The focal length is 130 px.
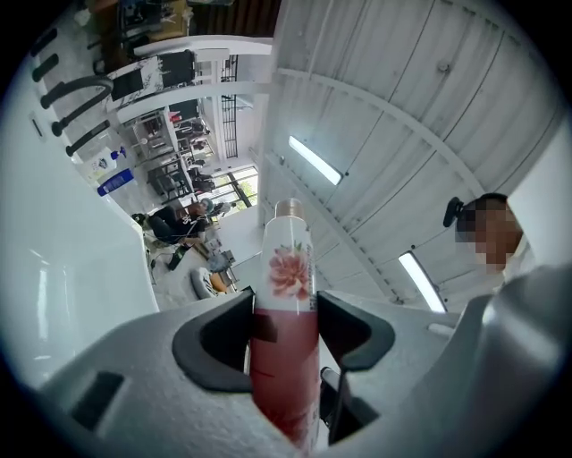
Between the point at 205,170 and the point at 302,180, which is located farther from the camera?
the point at 205,170

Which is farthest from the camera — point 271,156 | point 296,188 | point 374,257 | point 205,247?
point 205,247

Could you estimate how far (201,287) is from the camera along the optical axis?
7.810ft

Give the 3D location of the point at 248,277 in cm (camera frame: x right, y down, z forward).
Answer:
(-153.3, 211.7, 511.8)

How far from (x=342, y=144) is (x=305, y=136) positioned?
0.828 m

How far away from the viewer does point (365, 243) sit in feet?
6.982

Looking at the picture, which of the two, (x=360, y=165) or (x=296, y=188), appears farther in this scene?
(x=296, y=188)

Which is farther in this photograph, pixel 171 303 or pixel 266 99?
pixel 266 99

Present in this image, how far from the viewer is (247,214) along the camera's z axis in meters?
6.166

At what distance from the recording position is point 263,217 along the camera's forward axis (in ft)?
18.801

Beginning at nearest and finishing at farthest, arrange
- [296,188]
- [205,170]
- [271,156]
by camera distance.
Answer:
[296,188] < [271,156] < [205,170]

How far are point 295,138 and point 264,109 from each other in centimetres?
126.1

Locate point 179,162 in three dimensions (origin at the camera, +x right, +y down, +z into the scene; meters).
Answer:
(-2.132, -1.250, 2.144)

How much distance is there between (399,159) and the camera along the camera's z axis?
1.221 m

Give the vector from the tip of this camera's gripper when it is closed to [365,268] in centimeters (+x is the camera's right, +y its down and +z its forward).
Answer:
(137.9, 71.0, 199.1)

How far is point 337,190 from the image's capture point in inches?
86.85

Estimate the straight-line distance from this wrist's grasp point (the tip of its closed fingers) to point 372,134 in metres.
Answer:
2.014

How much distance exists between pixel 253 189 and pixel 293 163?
416.9 centimetres

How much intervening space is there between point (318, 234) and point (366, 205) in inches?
58.39

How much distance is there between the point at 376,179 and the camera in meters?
1.565

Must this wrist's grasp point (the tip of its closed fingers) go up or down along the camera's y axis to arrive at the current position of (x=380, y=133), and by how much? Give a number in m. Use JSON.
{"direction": "up", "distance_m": 1.156}

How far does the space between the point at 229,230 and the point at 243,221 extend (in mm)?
757

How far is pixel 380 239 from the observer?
1867mm

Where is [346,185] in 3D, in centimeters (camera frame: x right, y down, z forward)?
(95.9, -63.1, 201.7)

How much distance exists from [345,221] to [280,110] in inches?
105.03

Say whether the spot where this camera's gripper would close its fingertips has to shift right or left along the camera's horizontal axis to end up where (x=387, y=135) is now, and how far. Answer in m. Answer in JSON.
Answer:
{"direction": "right", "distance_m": 1.183}

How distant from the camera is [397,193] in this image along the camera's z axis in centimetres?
140.9
